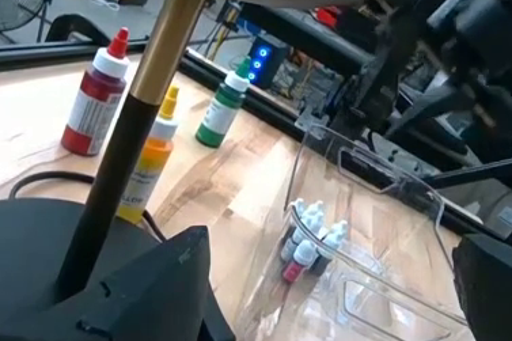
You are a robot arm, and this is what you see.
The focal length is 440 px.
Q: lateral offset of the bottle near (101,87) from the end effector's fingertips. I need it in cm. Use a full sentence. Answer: Compared with the fingertips, the bottle near (101,87) sits off to the side by 18.7cm left.
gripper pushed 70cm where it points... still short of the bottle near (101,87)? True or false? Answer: false
